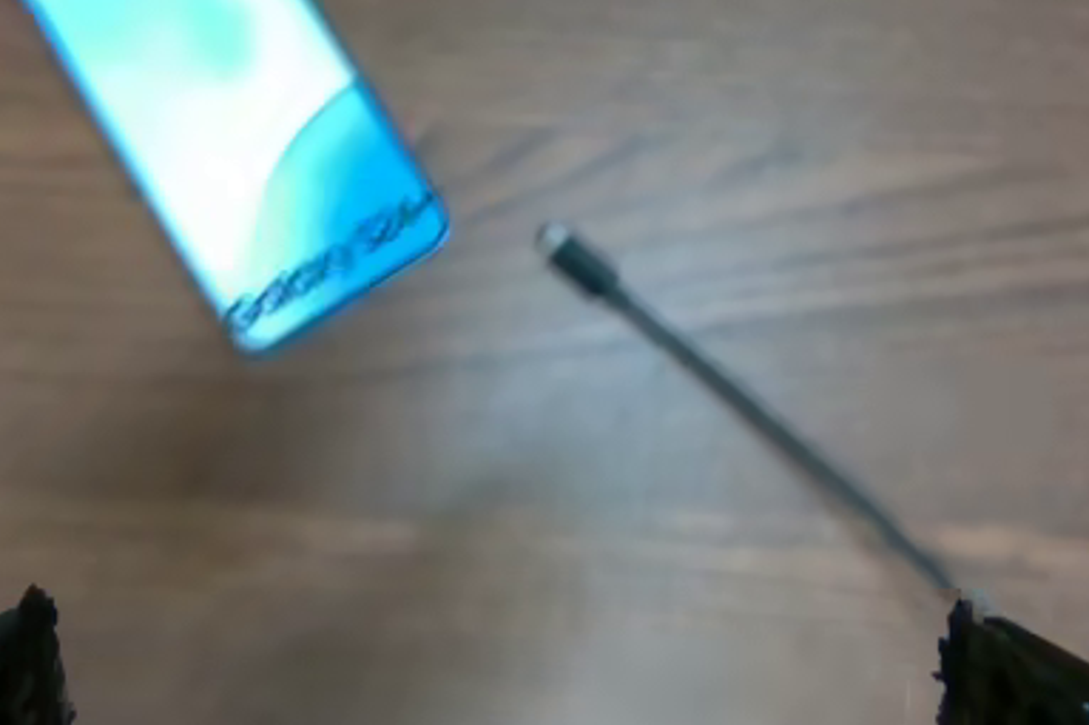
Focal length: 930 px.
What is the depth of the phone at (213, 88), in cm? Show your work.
Physical size ≈ 7.5 cm
Opposite edges: (116, 149), (324, 19)
Apparent size = √((324 − 116)² + (149 − 19)²) = 245 px
Distance = focal length × physical size / apparent size = 930 × 7.5 / 245 = 28.5 cm
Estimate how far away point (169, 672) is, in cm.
28.0
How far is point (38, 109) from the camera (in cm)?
28.9
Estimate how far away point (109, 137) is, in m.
0.29
